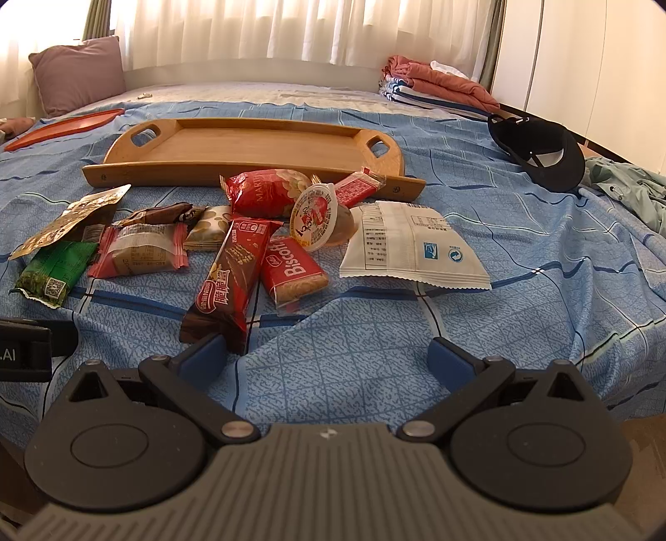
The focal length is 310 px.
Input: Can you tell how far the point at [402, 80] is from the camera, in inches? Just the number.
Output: 48.7
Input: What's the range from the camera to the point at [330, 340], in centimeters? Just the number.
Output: 14.9
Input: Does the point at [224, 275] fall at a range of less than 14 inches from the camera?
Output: yes
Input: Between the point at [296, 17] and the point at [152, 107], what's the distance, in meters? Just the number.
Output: 1.124
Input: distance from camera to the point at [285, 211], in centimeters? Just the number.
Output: 24.0
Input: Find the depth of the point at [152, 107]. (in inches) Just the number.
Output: 26.5
